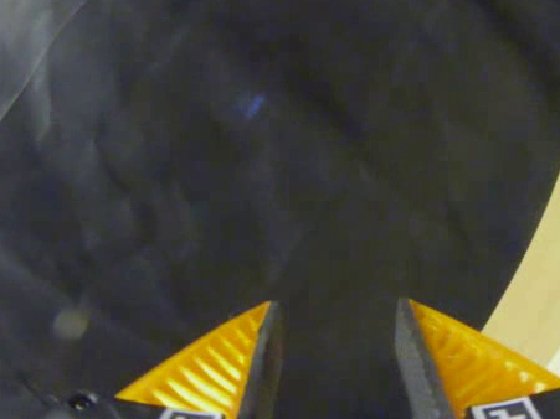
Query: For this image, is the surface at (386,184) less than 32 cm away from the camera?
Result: no
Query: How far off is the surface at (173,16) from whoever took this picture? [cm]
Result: 43.0 cm
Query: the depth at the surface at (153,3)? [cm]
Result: 42.4 cm
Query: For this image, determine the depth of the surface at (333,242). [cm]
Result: 48.3 cm
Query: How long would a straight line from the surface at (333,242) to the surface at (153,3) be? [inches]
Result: 15.9 in
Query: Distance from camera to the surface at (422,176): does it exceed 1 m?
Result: no
